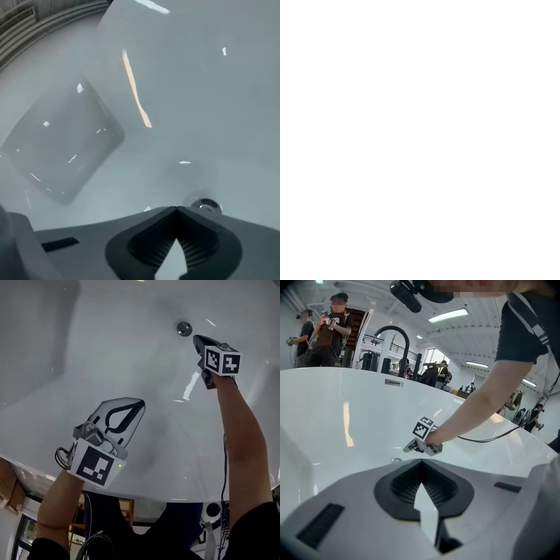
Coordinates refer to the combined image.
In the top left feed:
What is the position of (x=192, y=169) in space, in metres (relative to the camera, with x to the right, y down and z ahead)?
(0.189, 0.110, 0.365)

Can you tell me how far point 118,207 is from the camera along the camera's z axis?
0.465 meters

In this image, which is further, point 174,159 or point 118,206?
point 118,206

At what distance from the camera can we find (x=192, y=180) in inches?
14.25

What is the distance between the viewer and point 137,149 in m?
0.464

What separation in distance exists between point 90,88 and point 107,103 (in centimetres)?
11.0

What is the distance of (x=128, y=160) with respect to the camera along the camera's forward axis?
47.5cm

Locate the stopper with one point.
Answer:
(205, 206)

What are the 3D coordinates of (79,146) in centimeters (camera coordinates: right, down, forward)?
(-28.4, 2.7, 52.3)

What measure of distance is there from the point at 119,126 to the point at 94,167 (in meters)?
0.225

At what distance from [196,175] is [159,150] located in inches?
6.82

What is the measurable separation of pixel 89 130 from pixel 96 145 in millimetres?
73

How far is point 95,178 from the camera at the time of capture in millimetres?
522

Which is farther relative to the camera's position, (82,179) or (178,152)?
(82,179)

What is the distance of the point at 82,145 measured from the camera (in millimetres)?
523

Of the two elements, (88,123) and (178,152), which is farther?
(88,123)

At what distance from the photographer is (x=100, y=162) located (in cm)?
52.6

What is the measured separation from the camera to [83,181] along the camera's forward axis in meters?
0.537
